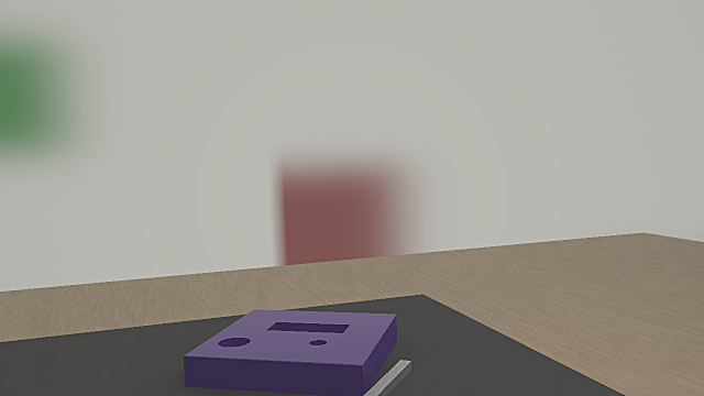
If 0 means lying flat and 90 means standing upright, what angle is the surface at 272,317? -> 1 deg.
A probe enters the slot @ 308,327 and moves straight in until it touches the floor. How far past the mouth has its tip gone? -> 7 mm.
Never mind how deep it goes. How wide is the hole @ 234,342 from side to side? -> 26 mm.
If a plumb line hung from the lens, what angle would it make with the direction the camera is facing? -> 85 deg.
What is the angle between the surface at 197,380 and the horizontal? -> 90 deg.
